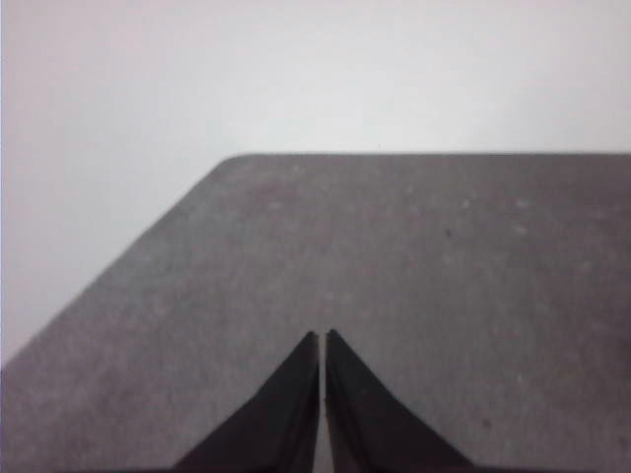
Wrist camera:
The camera is separated from the spot at <524, 419> by twenty-seven centimetres.
The range from the camera to the spot at <253, 33> is sixty-seven centimetres.
The distance between the camera and the spot at <55, 172> comes out to seventy-eight centimetres.
Looking at the spot at <193, 26> and the spot at <18, 314>, what sits nearer the lens is the spot at <193, 26>.
Comparing the spot at <463, 362> and the spot at <224, 37>, the smaller distance from the camera belongs to the spot at <463, 362>.
